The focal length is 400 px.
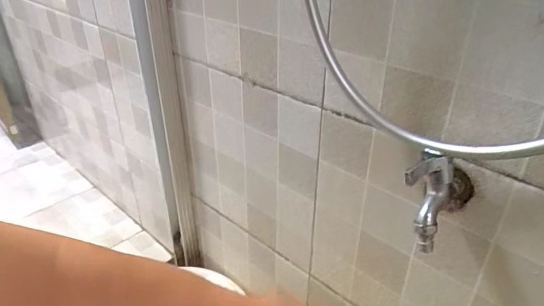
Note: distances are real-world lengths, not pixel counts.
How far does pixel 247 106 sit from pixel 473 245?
1.167 feet

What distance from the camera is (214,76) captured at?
647mm

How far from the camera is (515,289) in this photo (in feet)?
1.356

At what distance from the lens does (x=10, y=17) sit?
1.250 metres

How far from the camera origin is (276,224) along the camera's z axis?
0.675 m

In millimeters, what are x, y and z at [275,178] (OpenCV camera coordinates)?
(6, 40, 629)

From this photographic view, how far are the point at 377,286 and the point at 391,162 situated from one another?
20.4cm

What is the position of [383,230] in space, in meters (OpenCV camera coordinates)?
(0.140, 0.098, 0.508)

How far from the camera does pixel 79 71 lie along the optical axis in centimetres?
104.6

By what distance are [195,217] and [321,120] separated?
0.466 m

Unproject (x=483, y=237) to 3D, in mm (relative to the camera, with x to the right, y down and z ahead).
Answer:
(217, 87, 415)

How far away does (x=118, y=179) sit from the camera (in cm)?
116.2

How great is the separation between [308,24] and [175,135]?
1.390ft

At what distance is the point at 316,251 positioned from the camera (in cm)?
62.8

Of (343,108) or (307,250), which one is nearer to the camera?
(343,108)

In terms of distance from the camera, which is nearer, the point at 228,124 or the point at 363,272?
the point at 363,272

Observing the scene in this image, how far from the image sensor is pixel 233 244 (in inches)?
31.63

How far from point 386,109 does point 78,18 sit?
0.764 metres

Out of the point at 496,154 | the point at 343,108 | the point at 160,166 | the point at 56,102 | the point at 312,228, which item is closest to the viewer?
the point at 496,154

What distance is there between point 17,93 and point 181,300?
1.589 metres

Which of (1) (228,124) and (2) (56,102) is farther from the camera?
(2) (56,102)

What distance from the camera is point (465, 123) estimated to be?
1.264 ft

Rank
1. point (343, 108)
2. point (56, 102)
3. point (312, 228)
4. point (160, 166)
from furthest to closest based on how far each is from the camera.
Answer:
point (56, 102) → point (160, 166) → point (312, 228) → point (343, 108)
